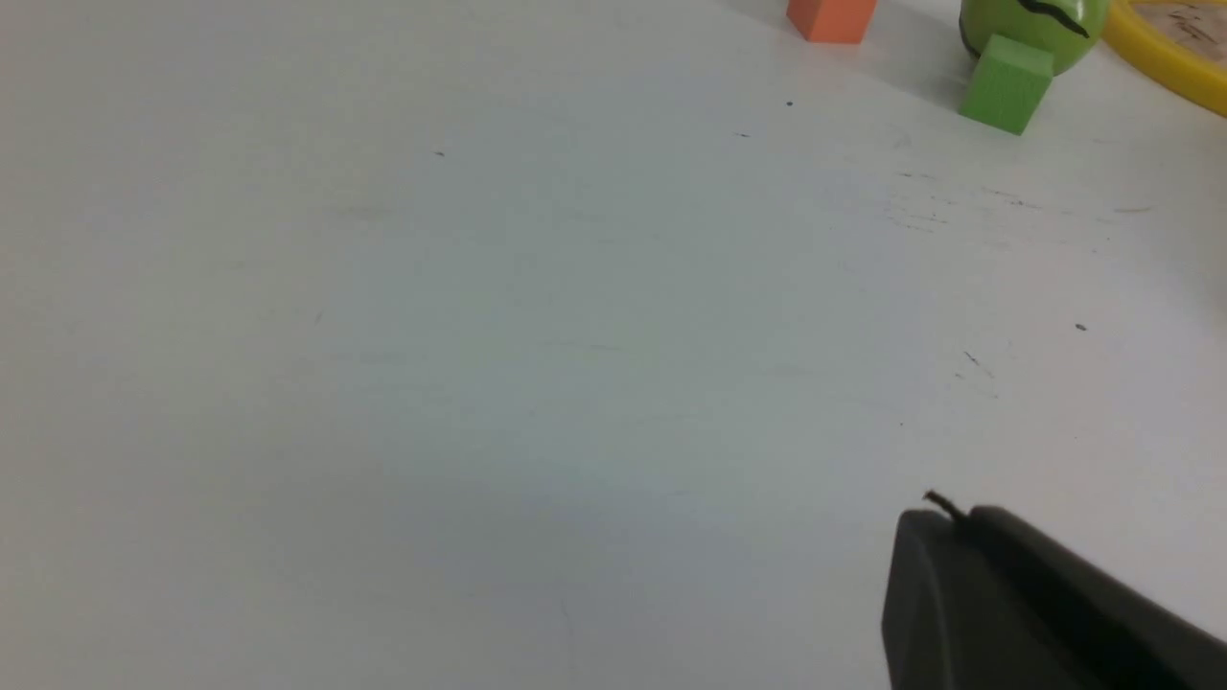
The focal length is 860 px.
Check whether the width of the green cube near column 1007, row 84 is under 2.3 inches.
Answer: Yes
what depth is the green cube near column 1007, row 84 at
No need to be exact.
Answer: 18 inches
